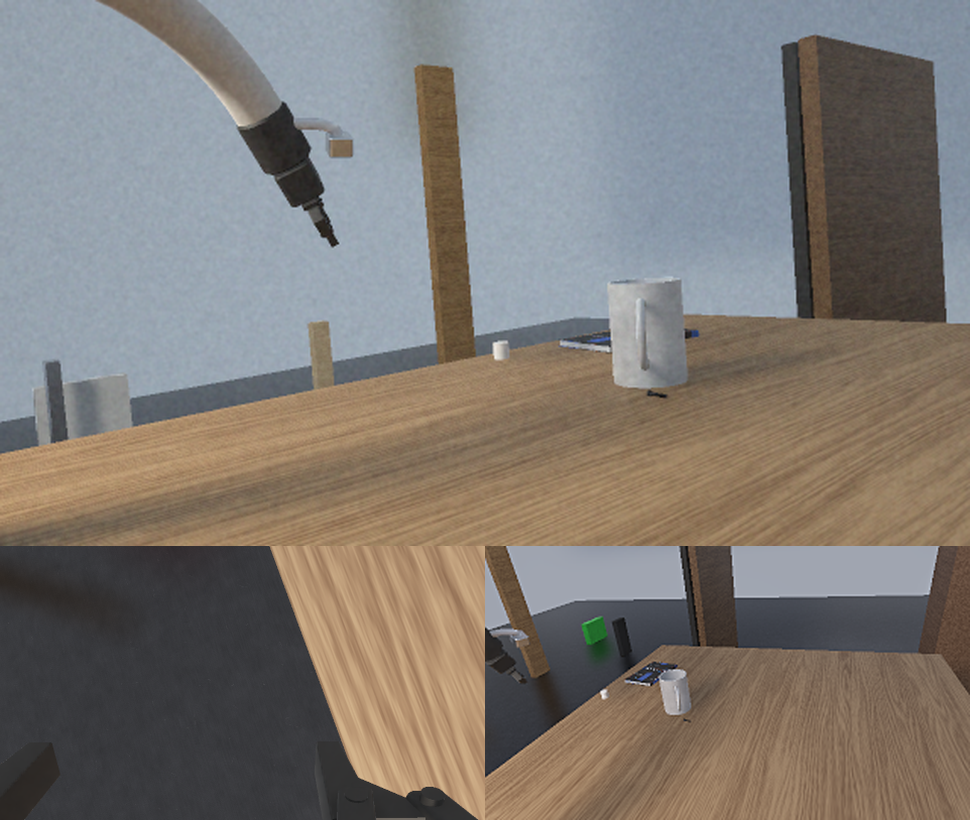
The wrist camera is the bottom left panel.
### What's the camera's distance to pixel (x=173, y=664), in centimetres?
115.8 centimetres

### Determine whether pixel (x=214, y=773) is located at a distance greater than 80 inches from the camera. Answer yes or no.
no

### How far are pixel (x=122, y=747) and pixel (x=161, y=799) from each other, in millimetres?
189 millimetres

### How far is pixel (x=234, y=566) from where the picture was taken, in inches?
42.9 inches

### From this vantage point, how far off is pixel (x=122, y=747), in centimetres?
122.2 centimetres

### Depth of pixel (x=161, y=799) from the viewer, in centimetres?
114.8 centimetres

